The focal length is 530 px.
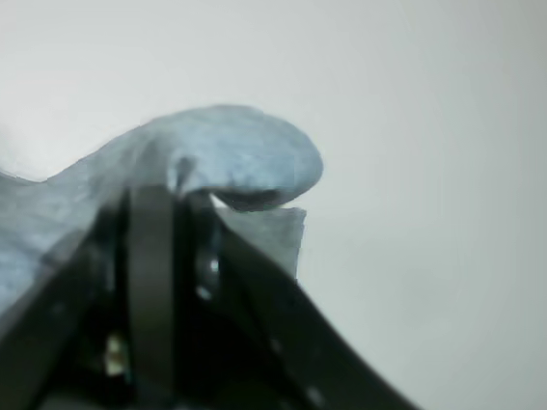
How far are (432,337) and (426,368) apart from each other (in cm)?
1.6

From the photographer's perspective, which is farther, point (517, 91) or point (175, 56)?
point (517, 91)

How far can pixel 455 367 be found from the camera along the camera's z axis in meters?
0.28

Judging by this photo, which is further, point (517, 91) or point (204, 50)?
point (517, 91)

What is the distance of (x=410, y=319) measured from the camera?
266 mm

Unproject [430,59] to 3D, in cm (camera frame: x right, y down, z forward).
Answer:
(8.0, -7.5, 29.7)

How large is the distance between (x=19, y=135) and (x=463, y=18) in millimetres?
245

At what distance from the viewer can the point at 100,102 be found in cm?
19.9

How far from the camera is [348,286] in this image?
0.25 metres

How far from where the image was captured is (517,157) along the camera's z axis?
324mm

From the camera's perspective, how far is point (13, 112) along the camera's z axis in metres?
0.18

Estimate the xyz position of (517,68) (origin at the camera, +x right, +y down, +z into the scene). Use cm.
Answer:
(13.8, -7.7, 33.4)

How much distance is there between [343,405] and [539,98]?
326 millimetres

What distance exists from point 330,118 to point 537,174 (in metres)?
0.15

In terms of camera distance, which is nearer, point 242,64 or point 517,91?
point 242,64

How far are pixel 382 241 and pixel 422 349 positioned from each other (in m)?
0.06

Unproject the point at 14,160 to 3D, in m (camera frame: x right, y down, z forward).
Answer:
(-0.092, -0.016, 0.180)

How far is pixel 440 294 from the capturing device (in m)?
0.28

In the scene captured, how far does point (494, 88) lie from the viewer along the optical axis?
32.0 centimetres

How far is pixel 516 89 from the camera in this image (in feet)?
1.08

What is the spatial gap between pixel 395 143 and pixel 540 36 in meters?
0.14
